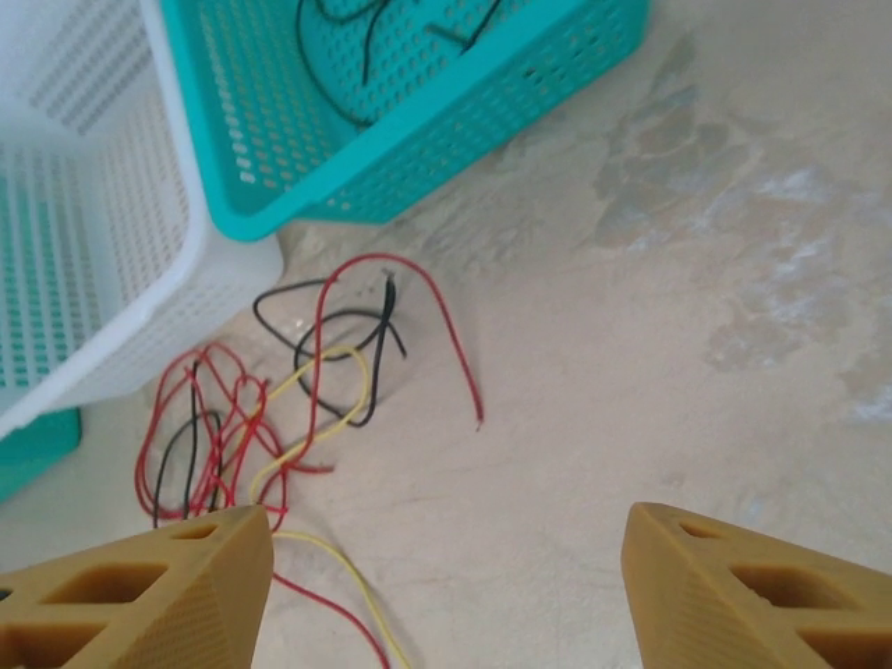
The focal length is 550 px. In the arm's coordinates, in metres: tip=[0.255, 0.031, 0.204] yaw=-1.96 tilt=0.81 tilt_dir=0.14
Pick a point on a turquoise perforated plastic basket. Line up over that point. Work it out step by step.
Turquoise perforated plastic basket: pixel (418, 127)
Where the gripper would land: (644, 477)
Error right in the image ≈ -0.060 m
Error up in the image ≈ 0.143 m
Image right, in the arm's axes = (cos(yaw), sin(yaw)) = (cos(-1.96), sin(-1.96)) = (-0.379, -0.925)
Image up, in the arm's axes = (-sin(yaw), cos(yaw)) = (0.925, -0.379)
Move = error right × image right + error up × image up = -0.060 × (-0.379, -0.925) + 0.143 × (0.925, -0.379) = (0.155, 0.001) m
Goal = tip + move = (0.255, 0.031) + (0.155, 0.001) = (0.410, 0.032) m
Length of the move = √(0.155² + 0.001²) = 0.155 m
Lined up before the move (within 0.02 m)? 0.155 ≥ 0.02, so no
